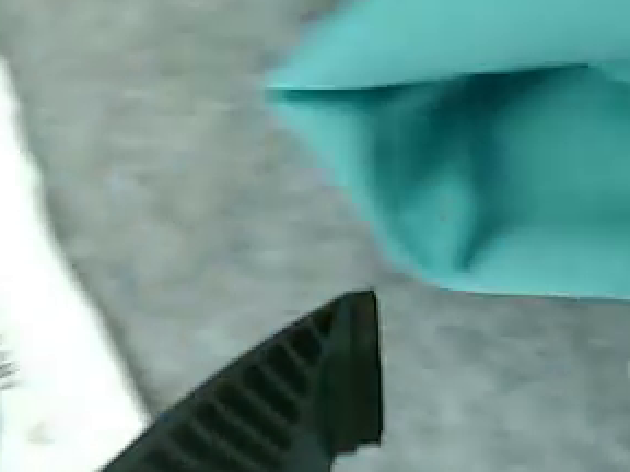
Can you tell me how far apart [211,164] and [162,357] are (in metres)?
0.042

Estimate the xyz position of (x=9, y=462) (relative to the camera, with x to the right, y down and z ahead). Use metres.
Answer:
(-0.062, 0.046, 0.219)

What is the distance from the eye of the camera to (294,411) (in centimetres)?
10.9

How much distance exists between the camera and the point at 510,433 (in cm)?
19.3

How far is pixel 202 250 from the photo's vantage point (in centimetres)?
21.2

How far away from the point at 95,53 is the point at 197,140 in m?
0.030

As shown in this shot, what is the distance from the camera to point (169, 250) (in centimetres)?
21.5

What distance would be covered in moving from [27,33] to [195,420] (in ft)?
0.464

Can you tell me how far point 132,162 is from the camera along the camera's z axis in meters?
0.216

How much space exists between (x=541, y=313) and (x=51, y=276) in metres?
0.104

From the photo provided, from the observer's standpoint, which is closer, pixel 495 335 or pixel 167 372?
pixel 495 335

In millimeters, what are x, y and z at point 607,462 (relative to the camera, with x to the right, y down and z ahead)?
(56, 43, 187)

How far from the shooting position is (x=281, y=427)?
0.350ft

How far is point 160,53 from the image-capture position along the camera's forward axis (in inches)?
8.36

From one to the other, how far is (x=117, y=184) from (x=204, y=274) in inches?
1.08

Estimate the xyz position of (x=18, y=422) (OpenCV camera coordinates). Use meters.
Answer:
(-0.061, 0.038, 0.219)

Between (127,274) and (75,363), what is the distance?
0.069 ft

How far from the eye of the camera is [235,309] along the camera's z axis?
21.1cm

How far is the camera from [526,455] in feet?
0.632

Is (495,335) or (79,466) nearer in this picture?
(495,335)
